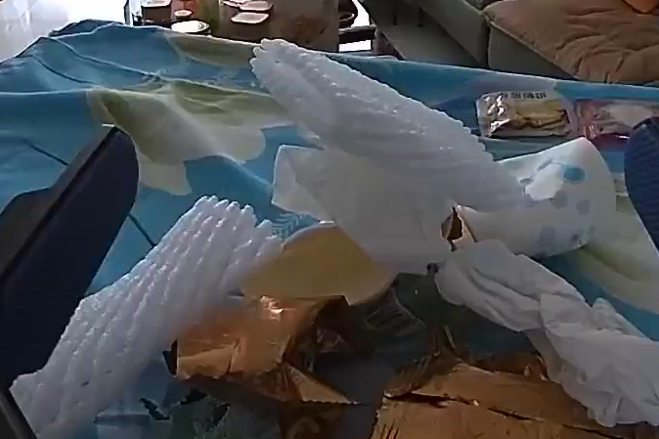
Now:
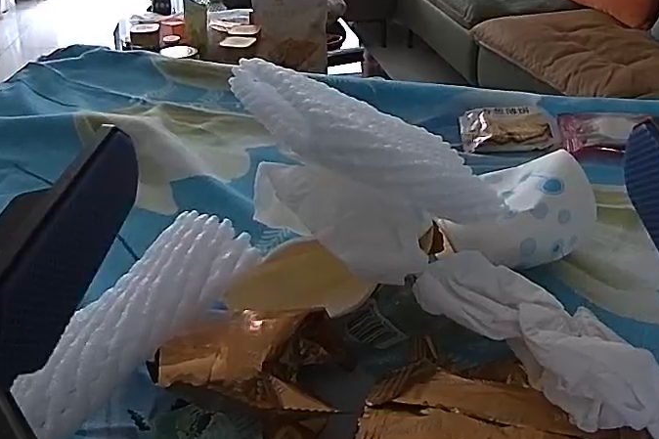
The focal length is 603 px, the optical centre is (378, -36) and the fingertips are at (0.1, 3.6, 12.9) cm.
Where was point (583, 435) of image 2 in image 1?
[600, 429]
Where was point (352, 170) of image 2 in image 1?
[376, 156]
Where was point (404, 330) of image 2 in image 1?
[422, 319]
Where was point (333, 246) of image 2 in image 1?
[354, 234]
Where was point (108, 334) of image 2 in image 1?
[125, 324]
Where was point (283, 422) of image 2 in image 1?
[300, 414]
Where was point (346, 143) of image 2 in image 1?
[372, 128]
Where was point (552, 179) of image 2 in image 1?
[573, 167]
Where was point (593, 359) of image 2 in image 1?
[614, 353]
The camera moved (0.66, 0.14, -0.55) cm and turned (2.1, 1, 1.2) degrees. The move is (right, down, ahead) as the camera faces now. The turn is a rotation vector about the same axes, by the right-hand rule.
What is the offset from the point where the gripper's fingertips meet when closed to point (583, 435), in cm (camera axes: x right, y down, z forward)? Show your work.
Same point in image 1: (600, 429)
Lens distortion: too large to triangulate
Depth by eye: about 15.1 cm
Right of the camera: about 7.1 cm
Down from the camera: about 16.3 cm
From the fingertips = (right, down, depth) - fingertips = (7.1, 16.3, 15.1) - (0.1, 3.6, 12.9) = (7.0, 12.7, 2.2) cm
Between the fingers? no
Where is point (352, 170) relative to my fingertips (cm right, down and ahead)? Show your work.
Same point in image 1: (376, 156)
Lens distortion: small
With the camera's turn undone = (376, 156) rotated by (-2.1, -1, -1.2) degrees = (370, 181)
Disparity in x = 370 - 352 = 18 px
Pixels from centre = 370 - 378 = -8 px
Depth = (focal length * move right - pixels from centre * move ahead) / disparity = (603 * 0.66 - (-8) * (-0.55)) / 18 = (397.98 - 4.4) / 18 = 393.58 / 18 = 21.9 cm
Right of the camera: about -1.0 cm
Down from the camera: about 7.8 cm
From the fingertips = (right, down, depth) - fingertips = (-1.0, 7.8, 21.9) - (0.1, 3.6, 12.9) = (-1.1, 4.2, 9.0) cm
Between the fingers? no
